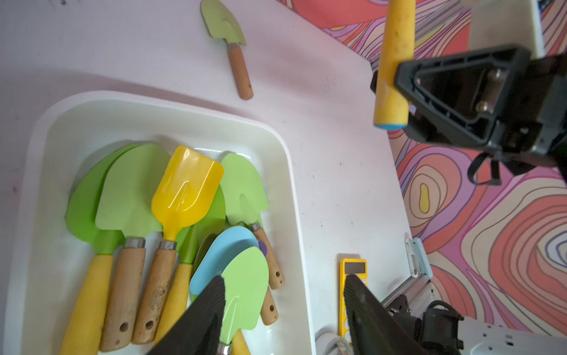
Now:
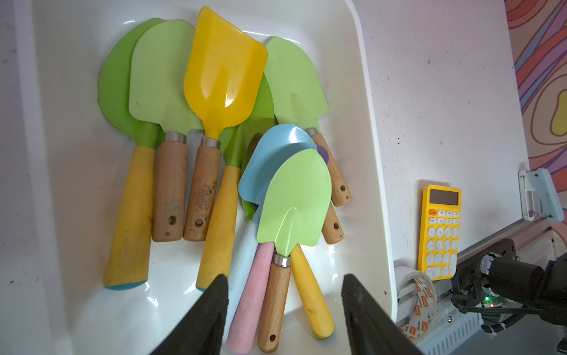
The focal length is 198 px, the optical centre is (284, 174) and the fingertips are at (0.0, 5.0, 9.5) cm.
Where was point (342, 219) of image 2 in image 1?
[277, 299]
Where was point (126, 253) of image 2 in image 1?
out of view
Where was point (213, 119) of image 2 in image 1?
[173, 223]
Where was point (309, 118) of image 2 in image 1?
[253, 213]
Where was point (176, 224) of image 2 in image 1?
[127, 330]
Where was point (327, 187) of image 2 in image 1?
[265, 276]
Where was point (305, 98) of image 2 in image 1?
[251, 197]
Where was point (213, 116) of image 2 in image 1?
[172, 220]
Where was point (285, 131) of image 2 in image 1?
[234, 231]
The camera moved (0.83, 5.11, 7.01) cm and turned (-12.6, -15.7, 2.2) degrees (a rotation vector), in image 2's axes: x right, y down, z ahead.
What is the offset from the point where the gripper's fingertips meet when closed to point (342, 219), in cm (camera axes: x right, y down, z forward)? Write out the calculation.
In image 1: (277, 299)
Lens distortion: small, but non-square pixels can throw off triangulation
Depth ≈ 24.0 cm
Right of the camera ≈ 7.1 cm
Down from the camera ≈ 5.0 cm
From the fingertips = (right, down, depth) - fingertips = (7.1, 5.0, 24.0) - (0.0, 5.0, 9.5) = (7.1, 0.0, 14.5) cm
Between the fingers? no
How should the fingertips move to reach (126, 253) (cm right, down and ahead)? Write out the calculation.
In image 1: out of view, so can't triangulate
Depth ≈ 13.9 cm
Right of the camera ≈ -11.1 cm
Down from the camera ≈ 5.2 cm
From the fingertips = (right, down, depth) - fingertips = (-11.1, 5.2, 13.9) - (0.0, 5.0, 9.5) = (-11.1, 0.2, 4.4) cm
Between the fingers? no
